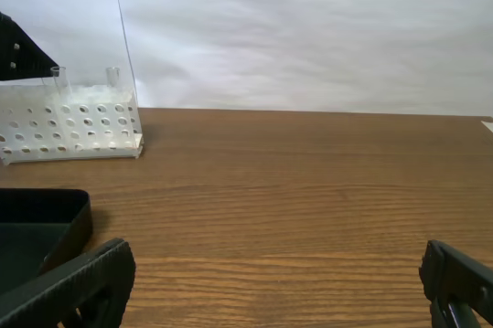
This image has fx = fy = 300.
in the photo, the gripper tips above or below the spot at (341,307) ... above
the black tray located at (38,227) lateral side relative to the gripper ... left
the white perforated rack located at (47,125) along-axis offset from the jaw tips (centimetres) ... 27.6
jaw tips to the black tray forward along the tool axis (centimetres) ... 14.5
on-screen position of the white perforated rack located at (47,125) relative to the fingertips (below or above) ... above
